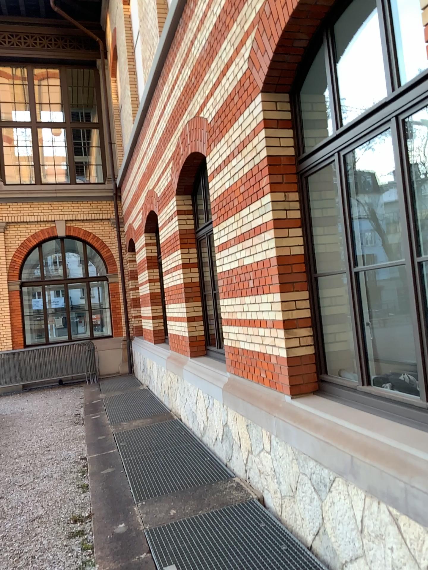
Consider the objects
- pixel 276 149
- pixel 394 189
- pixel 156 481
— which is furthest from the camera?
pixel 156 481

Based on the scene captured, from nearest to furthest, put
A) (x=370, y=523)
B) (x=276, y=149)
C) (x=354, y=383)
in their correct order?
(x=370, y=523), (x=354, y=383), (x=276, y=149)

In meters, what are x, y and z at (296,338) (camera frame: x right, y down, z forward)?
(0.63, 0.45, 3.58)

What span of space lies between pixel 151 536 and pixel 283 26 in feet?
12.4

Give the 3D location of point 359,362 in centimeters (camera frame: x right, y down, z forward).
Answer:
(96, 56, 311)

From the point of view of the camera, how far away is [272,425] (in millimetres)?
3676

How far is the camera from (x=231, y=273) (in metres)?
4.56

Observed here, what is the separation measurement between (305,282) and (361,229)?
29.4 inches

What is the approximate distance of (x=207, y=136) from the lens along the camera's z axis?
4820mm

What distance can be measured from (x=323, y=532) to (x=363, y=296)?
4.97 feet

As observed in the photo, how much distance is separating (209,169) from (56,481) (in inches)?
141

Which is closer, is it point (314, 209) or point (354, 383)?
point (354, 383)

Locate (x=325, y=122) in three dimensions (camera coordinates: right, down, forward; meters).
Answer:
(0.85, -1.19, 3.58)

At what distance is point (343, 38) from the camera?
119 inches

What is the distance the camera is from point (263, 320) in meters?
3.90

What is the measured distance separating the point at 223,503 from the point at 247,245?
86.0 inches

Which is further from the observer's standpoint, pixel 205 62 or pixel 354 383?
pixel 205 62

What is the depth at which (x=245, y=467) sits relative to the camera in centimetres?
430

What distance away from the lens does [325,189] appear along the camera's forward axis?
147 inches

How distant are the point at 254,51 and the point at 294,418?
281 cm

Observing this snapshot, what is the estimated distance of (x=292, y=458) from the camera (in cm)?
334

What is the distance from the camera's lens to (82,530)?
12.4 feet

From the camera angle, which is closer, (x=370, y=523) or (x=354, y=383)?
(x=370, y=523)
